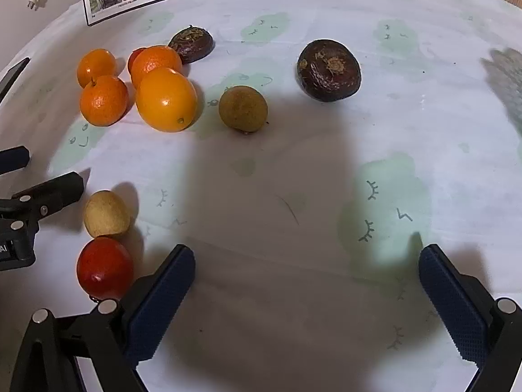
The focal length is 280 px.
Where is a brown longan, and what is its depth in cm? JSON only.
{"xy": [244, 109], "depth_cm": 14.3}
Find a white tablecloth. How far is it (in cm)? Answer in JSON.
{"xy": [307, 163], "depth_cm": 14.4}
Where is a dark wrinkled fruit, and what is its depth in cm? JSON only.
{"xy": [190, 44], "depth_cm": 19.7}
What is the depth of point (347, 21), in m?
0.243
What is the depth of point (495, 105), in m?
0.174
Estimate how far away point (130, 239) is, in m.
0.120
